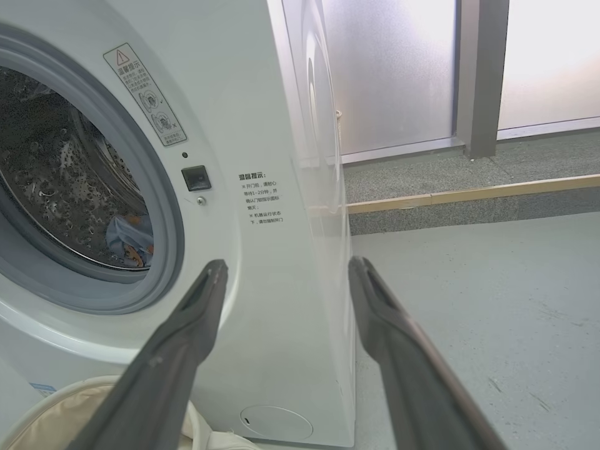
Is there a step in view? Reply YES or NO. YES
